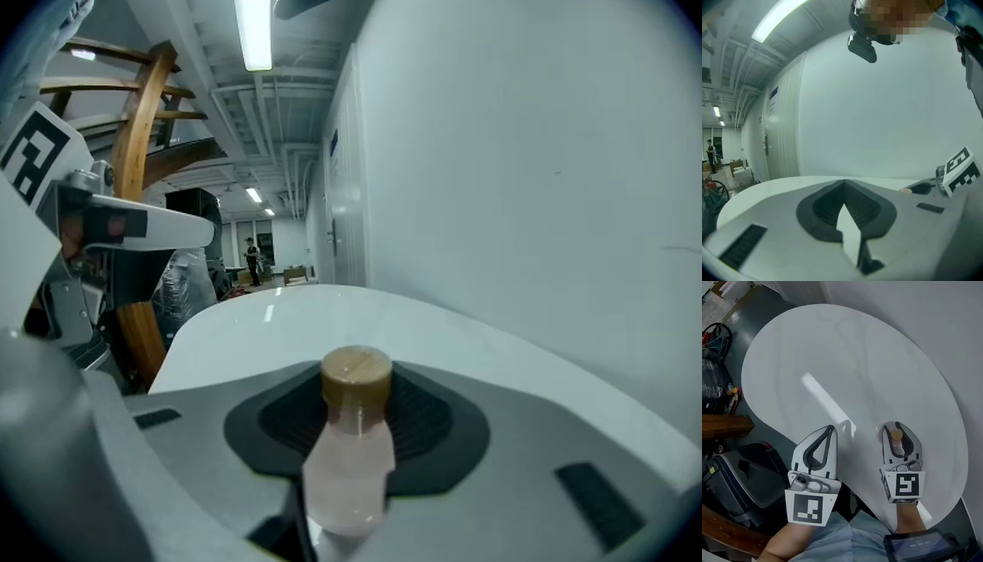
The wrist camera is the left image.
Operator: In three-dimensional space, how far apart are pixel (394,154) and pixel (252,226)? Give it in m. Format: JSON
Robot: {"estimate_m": 3.948}
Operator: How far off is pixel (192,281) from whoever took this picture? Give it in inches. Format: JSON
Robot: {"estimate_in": 38.6}
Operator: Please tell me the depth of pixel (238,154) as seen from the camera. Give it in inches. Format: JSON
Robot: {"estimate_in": 66.8}
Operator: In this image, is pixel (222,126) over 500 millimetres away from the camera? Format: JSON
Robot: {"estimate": true}
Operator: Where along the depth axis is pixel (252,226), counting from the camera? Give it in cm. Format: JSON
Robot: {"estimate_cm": 359.9}
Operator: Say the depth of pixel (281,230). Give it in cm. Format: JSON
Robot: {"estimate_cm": 365.8}
